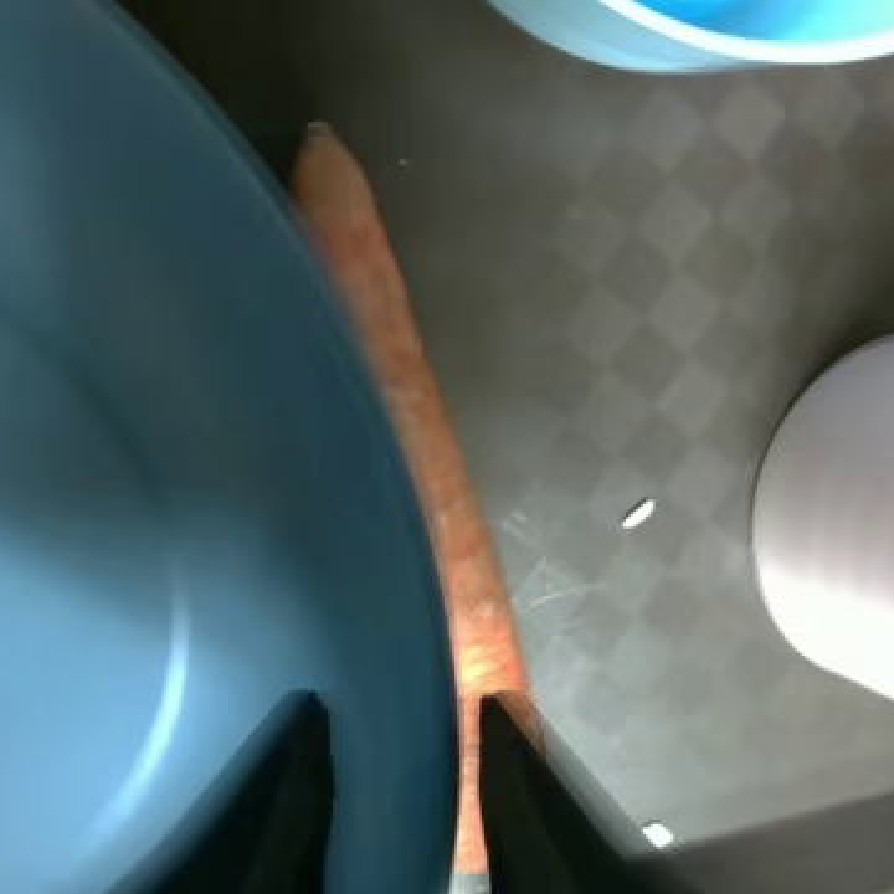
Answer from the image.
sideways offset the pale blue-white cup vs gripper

The sideways correction needed to align the end effector with the pale blue-white cup is 3.7 cm right.

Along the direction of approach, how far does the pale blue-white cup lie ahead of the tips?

The gripper's remaining advance to be level with the pale blue-white cup is 6.0 cm.

